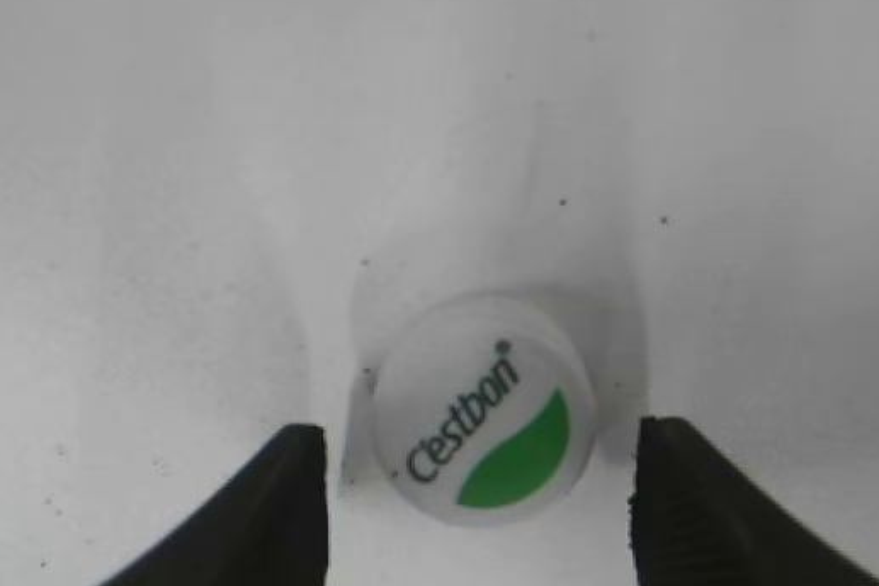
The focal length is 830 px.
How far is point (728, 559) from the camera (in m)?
0.08
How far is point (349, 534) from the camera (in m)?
0.12
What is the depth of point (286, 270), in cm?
11.5
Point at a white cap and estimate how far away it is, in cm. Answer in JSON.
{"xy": [482, 430], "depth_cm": 10.6}
